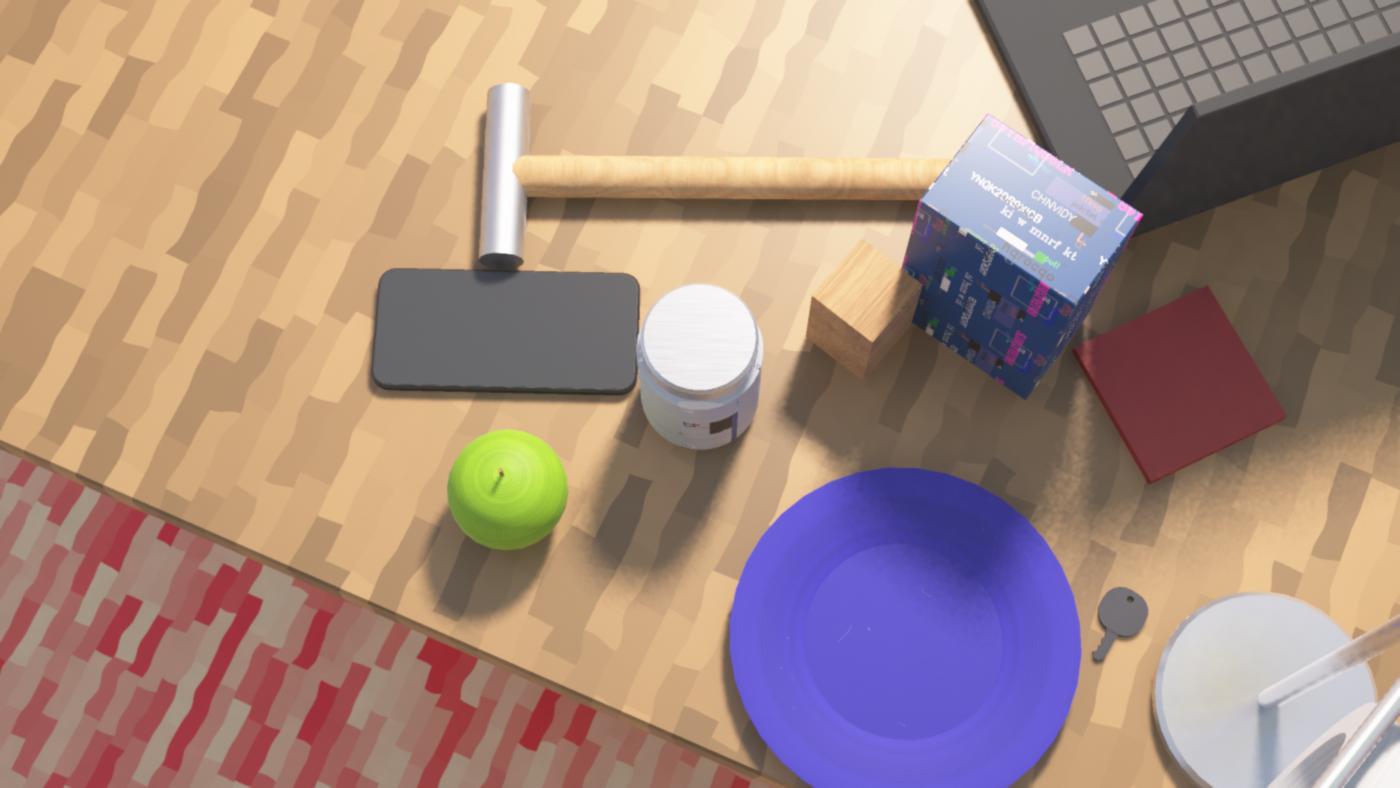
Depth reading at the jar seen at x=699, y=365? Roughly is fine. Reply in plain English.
The jar seen at x=699, y=365 has a depth from the camera of 100 cm.
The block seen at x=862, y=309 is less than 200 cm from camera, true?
yep
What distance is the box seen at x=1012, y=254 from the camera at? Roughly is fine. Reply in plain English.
In camera coordinates, the box seen at x=1012, y=254 has a depth of 96 cm.
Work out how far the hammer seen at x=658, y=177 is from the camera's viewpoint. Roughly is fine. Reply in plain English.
Measured from the camera, the hammer seen at x=658, y=177 is 111 cm away.
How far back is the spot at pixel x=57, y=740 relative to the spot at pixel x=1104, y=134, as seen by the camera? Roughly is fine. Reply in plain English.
Subtracting the depth of the spot at pixel x=1104, y=134 from that of the spot at pixel x=57, y=740 gives 79 cm.
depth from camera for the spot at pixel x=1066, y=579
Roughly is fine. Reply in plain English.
The spot at pixel x=1066, y=579 appears at a camera distance of 105 cm.
